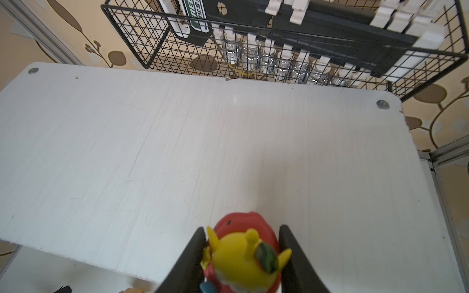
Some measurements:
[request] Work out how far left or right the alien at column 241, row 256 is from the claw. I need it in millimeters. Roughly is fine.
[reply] 1 to the right
